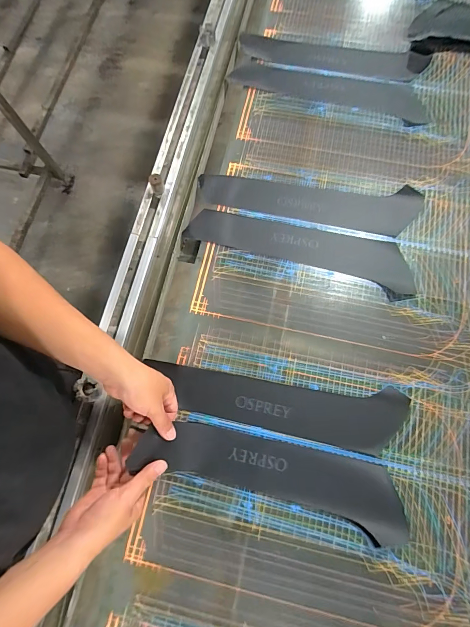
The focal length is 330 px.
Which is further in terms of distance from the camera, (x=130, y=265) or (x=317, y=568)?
(x=130, y=265)

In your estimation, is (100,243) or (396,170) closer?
(396,170)

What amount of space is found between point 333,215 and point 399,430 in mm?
405

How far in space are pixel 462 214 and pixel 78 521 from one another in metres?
0.828

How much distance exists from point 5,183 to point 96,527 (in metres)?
1.677

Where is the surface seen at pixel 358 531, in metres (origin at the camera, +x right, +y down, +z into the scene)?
(0.185, 0.325, 0.494)

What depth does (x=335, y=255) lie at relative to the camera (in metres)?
0.625

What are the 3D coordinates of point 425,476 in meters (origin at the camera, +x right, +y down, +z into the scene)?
(0.298, 0.255, 0.518)

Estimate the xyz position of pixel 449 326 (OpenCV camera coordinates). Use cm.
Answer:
(38.2, 2.3, 59.0)

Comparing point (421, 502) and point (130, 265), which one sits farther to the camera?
point (130, 265)

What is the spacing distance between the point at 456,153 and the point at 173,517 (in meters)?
0.894

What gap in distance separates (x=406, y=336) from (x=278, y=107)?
0.566 meters

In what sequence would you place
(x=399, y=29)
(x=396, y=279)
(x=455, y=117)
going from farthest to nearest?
(x=399, y=29), (x=455, y=117), (x=396, y=279)

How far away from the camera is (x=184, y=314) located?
136.3 centimetres

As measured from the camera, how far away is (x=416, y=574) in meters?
0.478

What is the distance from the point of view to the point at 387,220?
2.136 feet

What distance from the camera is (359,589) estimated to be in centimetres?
47.5

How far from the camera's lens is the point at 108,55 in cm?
174.0

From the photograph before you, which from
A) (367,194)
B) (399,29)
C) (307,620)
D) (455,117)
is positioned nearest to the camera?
(307,620)

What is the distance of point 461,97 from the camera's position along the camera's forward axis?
768 millimetres

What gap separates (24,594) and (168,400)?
0.817 ft

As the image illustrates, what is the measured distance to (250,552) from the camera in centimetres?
49.2

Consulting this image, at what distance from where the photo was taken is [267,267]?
0.622 meters
